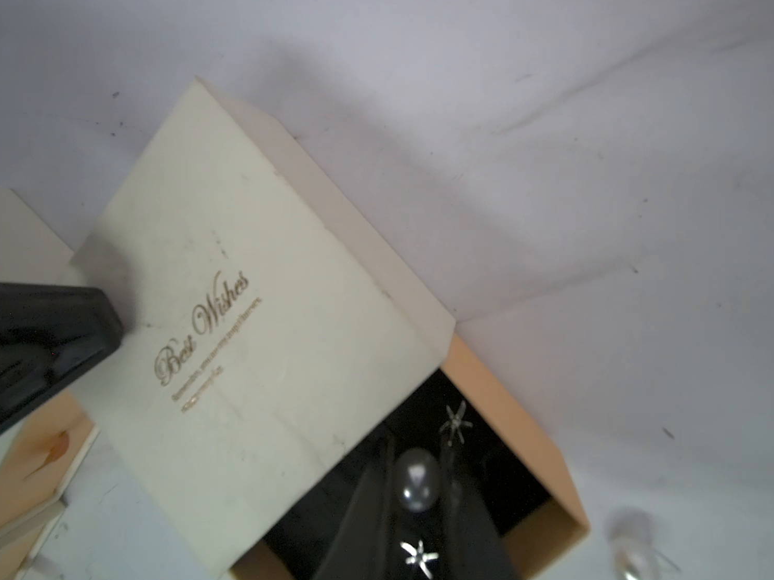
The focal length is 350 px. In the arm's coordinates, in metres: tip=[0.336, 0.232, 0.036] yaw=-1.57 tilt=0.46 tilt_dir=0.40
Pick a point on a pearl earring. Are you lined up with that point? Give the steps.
Pearl earring: pixel (417, 482)
Where the gripper would land: (418, 464)
Offset right in the picture: about 0.001 m
Offset up in the picture: about 0.000 m
Picture right, in the arm's axes = (cos(yaw), sin(yaw)) = (cos(-1.57), sin(-1.57)) = (0.001, -1.000)
Picture up, in the arm's axes = (-sin(yaw), cos(yaw)) = (1.000, 0.001)
Move = offset right * picture right + offset up * picture up = 0.001 * (0.001, -1.000) + 0.000 * (1.000, 0.001) = (0.000, -0.001) m
Target = tip + move = (0.336, 0.232) + (0.000, -0.001) = (0.336, 0.231) m
Distance to move = sqrt(0.000^2 + (-0.001)^2) = 0.001 m
Lined up (within 0.02 m)? 0.001 < 0.02, so yes
